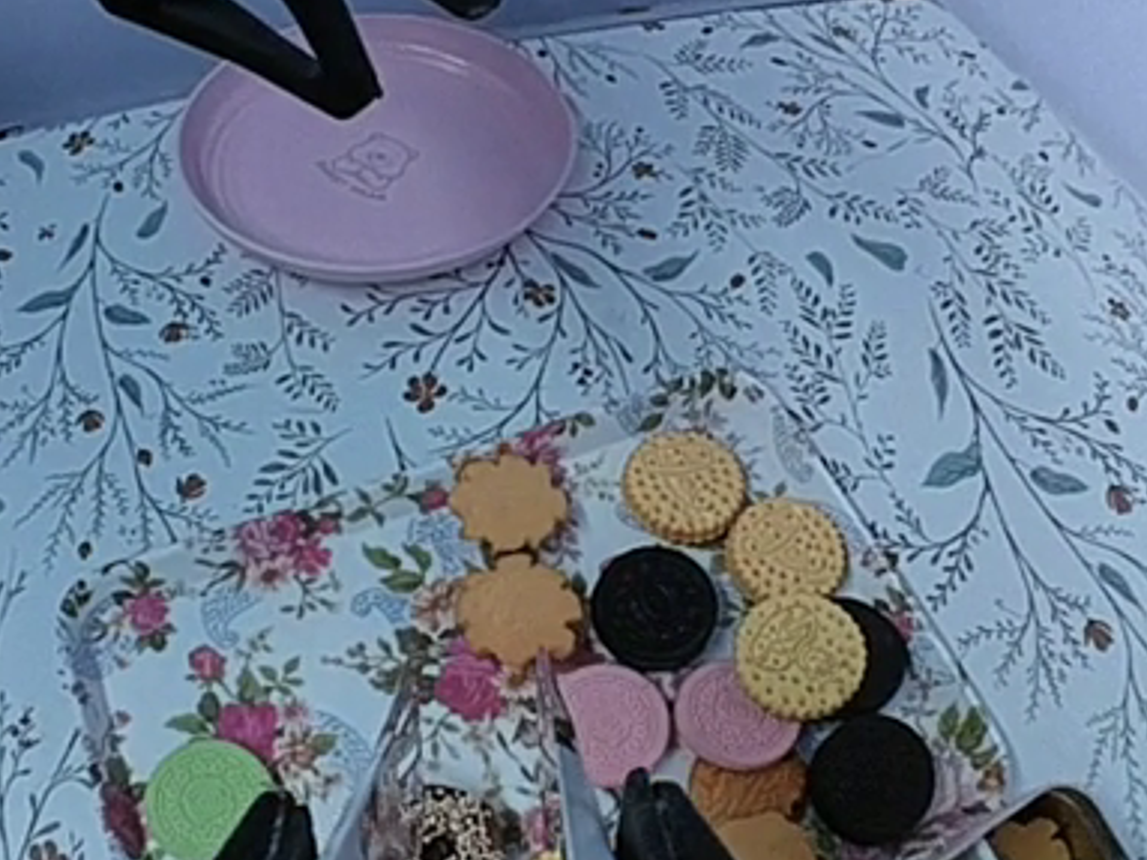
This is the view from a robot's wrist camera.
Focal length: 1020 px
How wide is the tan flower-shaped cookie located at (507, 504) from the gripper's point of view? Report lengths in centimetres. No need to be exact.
4
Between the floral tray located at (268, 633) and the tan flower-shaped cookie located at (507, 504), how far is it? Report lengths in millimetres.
100
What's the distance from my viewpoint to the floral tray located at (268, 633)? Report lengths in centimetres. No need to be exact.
35
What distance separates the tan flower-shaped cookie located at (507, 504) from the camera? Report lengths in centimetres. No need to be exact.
37
